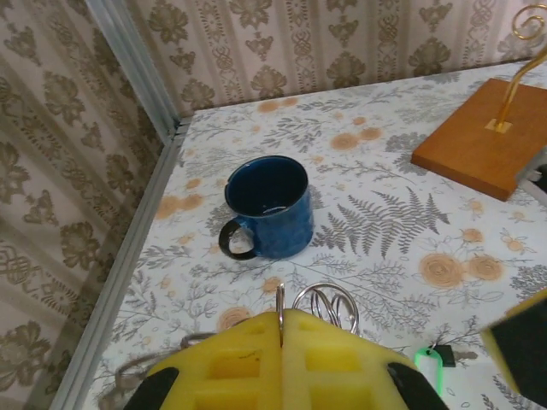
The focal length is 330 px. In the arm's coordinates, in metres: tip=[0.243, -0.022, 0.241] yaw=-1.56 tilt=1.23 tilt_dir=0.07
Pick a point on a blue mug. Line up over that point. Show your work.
Blue mug: at (267, 205)
Spot straight below the gripper: below the image
Error right in the image ≈ -0.049 m
Error up in the image ≈ 0.241 m
Image right, in the arm's axes = (cos(yaw), sin(yaw)) = (cos(-1.56), sin(-1.56)) = (0.011, -1.000)
Image up, in the arm's axes = (-sin(yaw), cos(yaw)) = (1.000, 0.011)
Move = error right × image right + error up × image up = -0.049 × (0.011, -1.000) + 0.241 × (1.000, 0.011) = (0.240, 0.052) m
Goal = tip + move = (0.243, -0.022) + (0.240, 0.052) = (0.483, 0.030) m
Length of the move = √(0.240² + 0.052²) = 0.246 m
Lined up before moving (within 0.02 m)? 0.246 ≥ 0.02, so no
